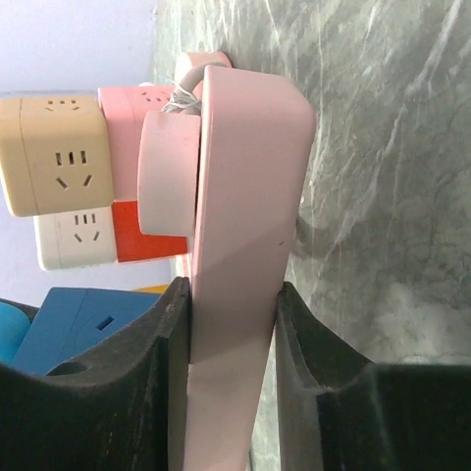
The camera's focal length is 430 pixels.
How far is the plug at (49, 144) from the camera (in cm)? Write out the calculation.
True size ≈ 6.5 cm
Edges: (44, 97), (57, 212)
Size in pixels = √((57 - 44)² + (212 - 97)²) = 116 px
Distance from the camera = focal length · true size / size in pixels = 430 · 6.5 / 116 = 24.1 cm
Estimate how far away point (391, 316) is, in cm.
15.2
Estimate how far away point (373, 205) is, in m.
0.155
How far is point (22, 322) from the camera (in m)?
0.172
